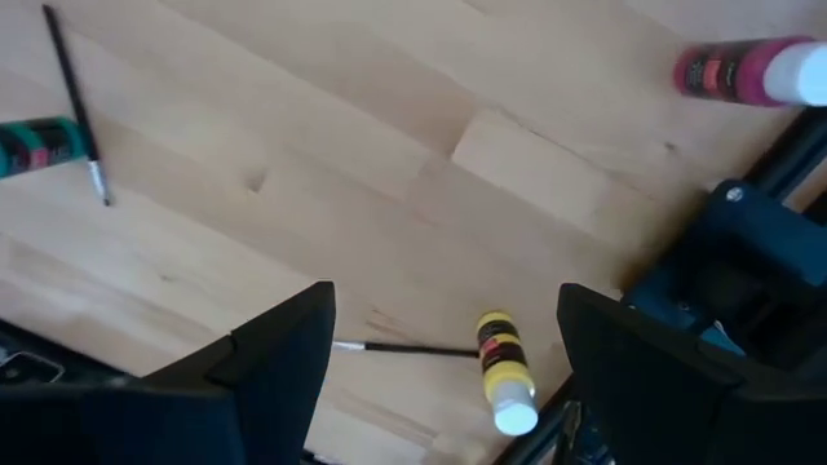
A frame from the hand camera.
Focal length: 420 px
[request] From this photo, how wide is the yellow pot in cm?
[reply] 3.2 cm
[request] From where this photo was taken, how far away is the brush in cm?
[reply] 36.6 cm
[request] Guess how far the yellow pot is from the lens. Answer in cm.
[reply] 28.6 cm
